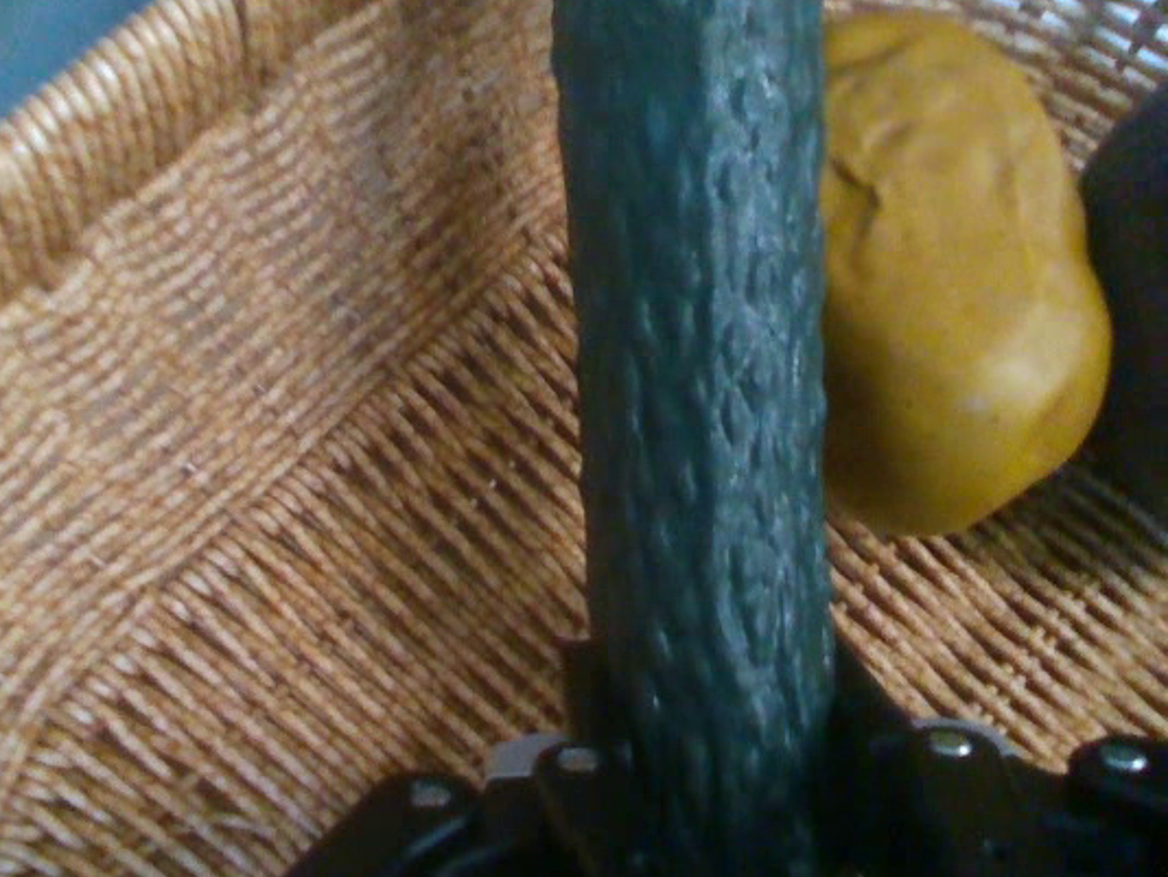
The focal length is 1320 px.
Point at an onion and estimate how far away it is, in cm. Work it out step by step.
Location: (1134, 300)
Endpoints: (1125, 119), (1125, 486)
Apparent span = 486 - 119 = 367 px
Actual span ≈ 6.1 cm
Distance = focal length × actual span / apparent span = 1320 × 6.1 / 367 = 21.9 cm
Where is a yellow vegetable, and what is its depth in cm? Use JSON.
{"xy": [950, 278], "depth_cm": 20.1}
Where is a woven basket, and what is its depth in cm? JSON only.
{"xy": [206, 521], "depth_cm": 23.1}
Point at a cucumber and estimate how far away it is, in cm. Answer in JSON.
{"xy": [698, 407], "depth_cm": 15.0}
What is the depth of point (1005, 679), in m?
0.243
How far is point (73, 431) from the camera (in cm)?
21.0
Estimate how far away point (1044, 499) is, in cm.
25.5
